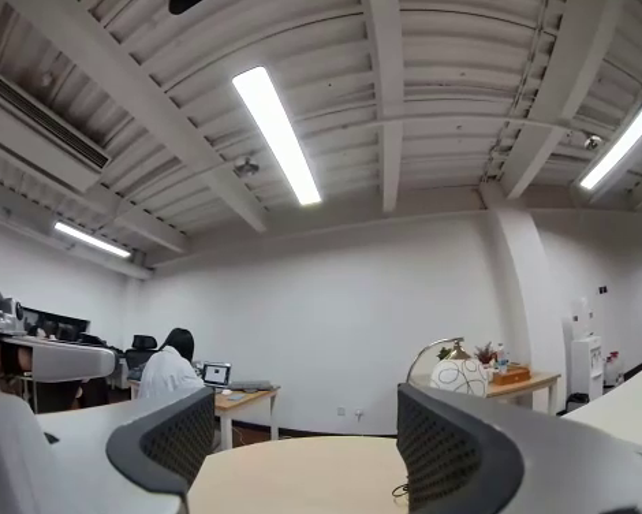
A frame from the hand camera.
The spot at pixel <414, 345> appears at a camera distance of 2.12 meters.
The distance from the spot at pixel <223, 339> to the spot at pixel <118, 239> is 3.07 meters.
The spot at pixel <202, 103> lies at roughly 1.41 meters from the camera.
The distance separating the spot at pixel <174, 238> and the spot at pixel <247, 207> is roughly 1.71 meters.
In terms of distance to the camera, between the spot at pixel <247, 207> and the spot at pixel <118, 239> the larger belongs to the spot at pixel <118, 239>.
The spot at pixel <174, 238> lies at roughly 3.06 meters from the camera.
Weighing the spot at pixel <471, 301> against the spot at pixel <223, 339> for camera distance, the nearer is the spot at pixel <471, 301>.
